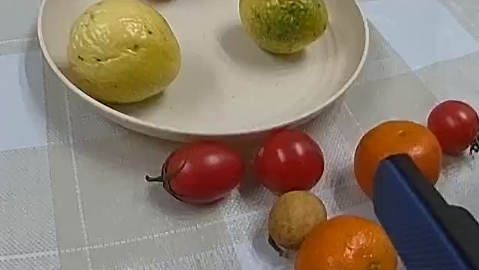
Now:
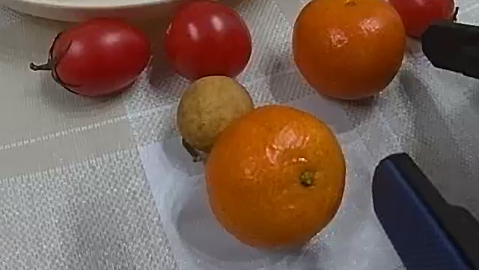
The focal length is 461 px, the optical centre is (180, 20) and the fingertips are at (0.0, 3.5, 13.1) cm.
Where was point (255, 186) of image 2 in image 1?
out of view
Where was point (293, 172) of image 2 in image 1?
[364, 264]
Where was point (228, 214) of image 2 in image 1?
out of view
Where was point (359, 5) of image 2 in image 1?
[409, 135]
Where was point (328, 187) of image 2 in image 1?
out of view
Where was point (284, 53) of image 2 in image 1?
[344, 169]
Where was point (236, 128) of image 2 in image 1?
[322, 233]
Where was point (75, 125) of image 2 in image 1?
[181, 226]
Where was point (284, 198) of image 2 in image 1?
out of view
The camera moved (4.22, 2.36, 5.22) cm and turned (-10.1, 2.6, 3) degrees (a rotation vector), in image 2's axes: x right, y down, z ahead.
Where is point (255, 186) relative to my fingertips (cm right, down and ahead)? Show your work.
Match in image 1: out of view, so can't triangulate
Depth: about 14.2 cm
Right of the camera: about 2.5 cm
Down from the camera: about 5.4 cm
Offset = (right, down, depth) - fingertips = (2.5, 5.4, 14.2) - (0.0, 3.5, 13.1) = (2.5, 1.9, 1.1) cm
Would closing now pinch that exact spot? no
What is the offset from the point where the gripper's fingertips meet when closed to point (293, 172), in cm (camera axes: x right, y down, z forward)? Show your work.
Match in image 1: (364, 264)
Lens distortion: too large to triangulate
Depth: about 14.3 cm
Right of the camera: about 3.7 cm
Down from the camera: about 5.0 cm
Offset = (right, down, depth) - fingertips = (3.7, 5.0, 14.3) - (0.0, 3.5, 13.1) = (3.7, 1.5, 1.2) cm
Would closing now pinch that exact spot? maybe
